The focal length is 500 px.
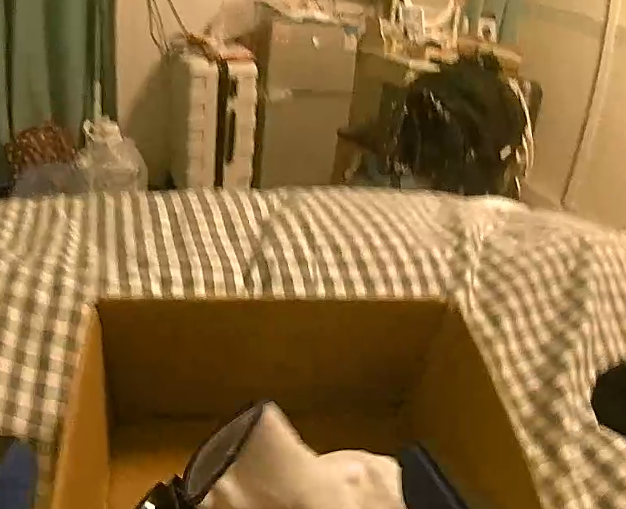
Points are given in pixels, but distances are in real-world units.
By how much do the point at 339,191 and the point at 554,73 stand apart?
248.8 centimetres

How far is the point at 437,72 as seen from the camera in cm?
142.4

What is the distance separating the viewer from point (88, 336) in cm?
22.2

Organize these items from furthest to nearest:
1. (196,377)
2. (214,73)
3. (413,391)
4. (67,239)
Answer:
1. (214,73)
2. (67,239)
3. (413,391)
4. (196,377)

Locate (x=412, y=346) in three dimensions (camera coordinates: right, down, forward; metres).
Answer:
(0.065, 0.057, 0.309)

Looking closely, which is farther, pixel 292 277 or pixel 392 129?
pixel 392 129

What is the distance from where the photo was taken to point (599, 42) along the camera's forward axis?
2.110 metres

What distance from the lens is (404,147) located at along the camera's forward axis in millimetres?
1422

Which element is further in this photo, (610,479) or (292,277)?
(292,277)

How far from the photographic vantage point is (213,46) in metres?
1.727

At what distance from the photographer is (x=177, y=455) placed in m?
0.284

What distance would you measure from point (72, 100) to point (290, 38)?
3.228ft

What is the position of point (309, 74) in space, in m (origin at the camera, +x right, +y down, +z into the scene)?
(0.007, -0.710, 1.865)

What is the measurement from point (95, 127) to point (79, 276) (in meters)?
1.334

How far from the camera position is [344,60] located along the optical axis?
1.920 m

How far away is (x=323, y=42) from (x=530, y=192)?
1.585 metres

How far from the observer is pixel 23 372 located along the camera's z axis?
0.280m

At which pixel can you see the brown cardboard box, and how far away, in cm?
[276, 352], 28.7 cm
